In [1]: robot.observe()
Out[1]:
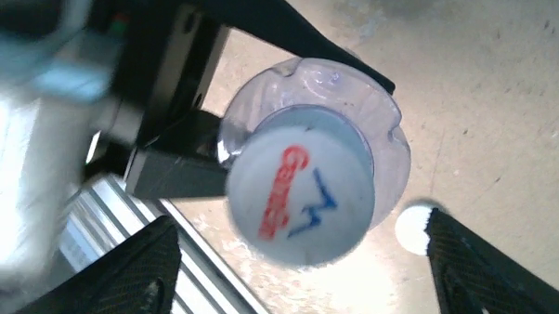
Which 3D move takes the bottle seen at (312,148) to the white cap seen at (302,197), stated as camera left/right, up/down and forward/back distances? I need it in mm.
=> left: 2 mm; down: 10 mm; forward: 2 mm
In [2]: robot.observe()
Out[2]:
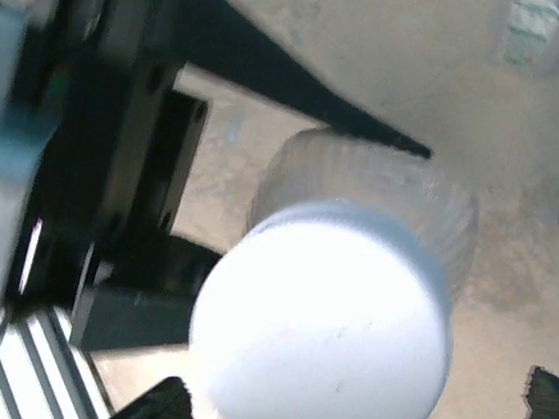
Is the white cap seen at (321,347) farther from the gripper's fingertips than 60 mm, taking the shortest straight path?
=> no
